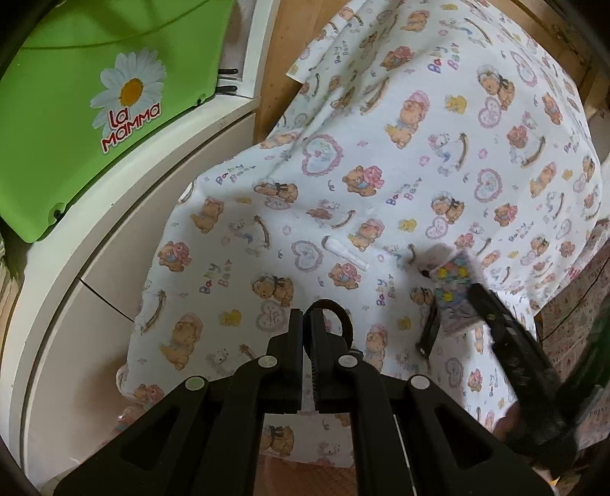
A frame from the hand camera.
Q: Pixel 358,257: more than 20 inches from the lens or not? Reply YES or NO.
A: NO.
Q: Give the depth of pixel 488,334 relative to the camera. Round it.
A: Close to 24 centimeters.
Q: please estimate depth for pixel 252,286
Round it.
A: 20 centimeters.
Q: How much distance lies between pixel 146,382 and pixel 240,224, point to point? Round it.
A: I'd say 18 centimeters.
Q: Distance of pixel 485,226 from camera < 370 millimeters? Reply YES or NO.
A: YES.
